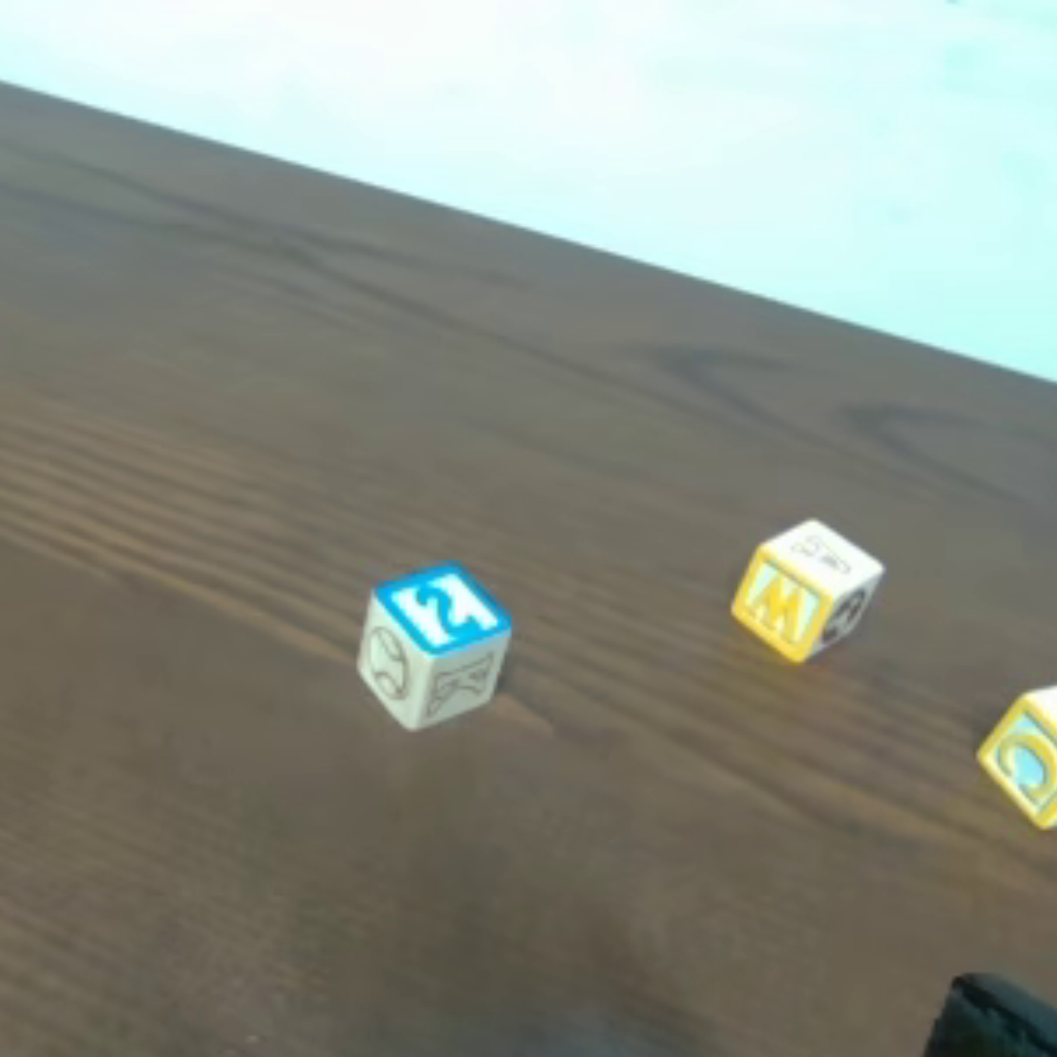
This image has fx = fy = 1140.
(1) Measure the width of the block seen at (435, 631) from the image. Answer in a sentence.
Solution: The width across the block seen at (435, 631) works out to 4.4 cm.
(2) What's the distance from my viewpoint to the block seen at (435, 631)? Answer in a sentence.
Solution: The camera sees the block seen at (435, 631) at a depth of 30.3 cm.
